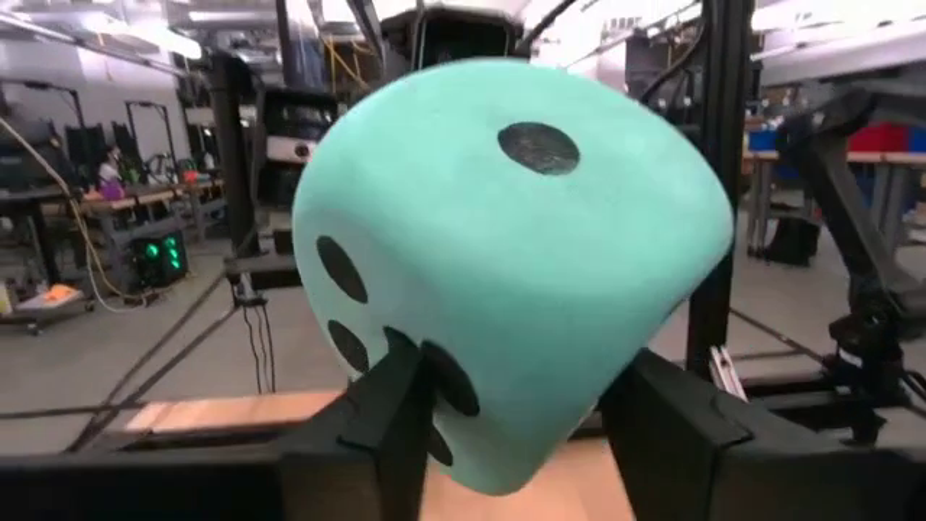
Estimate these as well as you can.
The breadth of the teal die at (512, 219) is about 7.1 cm.
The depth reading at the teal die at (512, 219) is 7.9 cm.
